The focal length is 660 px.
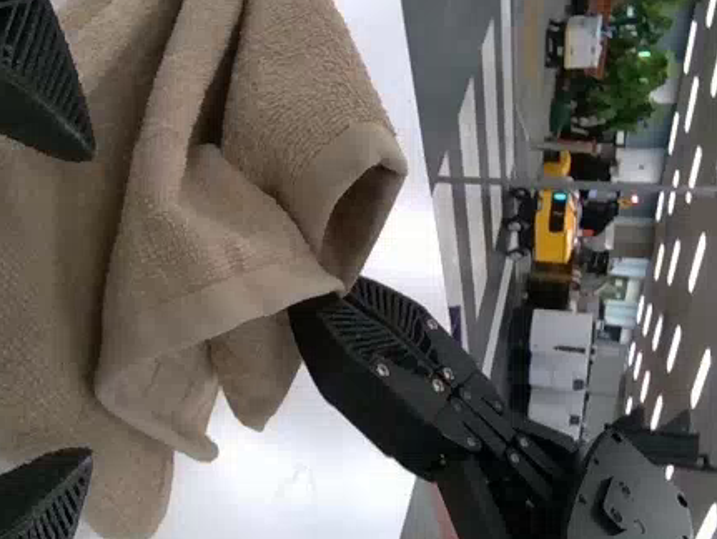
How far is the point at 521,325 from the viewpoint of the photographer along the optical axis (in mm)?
8991

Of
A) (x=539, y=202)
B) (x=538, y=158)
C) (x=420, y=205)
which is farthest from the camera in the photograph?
(x=538, y=158)

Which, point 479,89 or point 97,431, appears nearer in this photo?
point 97,431

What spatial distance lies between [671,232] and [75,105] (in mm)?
9757

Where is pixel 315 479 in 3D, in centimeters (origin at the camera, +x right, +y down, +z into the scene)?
(-3.5, 16.8, 51.1)

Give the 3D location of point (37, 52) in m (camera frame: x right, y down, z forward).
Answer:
(-0.069, -0.047, 0.141)

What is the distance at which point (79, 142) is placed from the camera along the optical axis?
167 mm

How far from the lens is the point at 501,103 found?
6.30 m

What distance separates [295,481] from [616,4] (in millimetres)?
12083

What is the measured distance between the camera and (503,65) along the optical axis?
621.6 centimetres

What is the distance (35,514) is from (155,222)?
9.5cm

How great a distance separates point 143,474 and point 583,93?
11.33 m

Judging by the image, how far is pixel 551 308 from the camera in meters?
9.14

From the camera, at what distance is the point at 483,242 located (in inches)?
242.80

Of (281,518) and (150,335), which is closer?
(150,335)

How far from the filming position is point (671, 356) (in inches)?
359.83

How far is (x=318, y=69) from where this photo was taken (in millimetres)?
238

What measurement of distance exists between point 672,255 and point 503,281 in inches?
111.91

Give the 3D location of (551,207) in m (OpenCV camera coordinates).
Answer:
(2.107, -0.677, 7.241)

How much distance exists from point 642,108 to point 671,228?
2.46 meters

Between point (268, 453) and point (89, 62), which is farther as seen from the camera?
point (268, 453)

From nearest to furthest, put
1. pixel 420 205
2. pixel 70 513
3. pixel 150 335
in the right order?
pixel 70 513 < pixel 150 335 < pixel 420 205

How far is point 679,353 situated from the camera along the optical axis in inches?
356.55
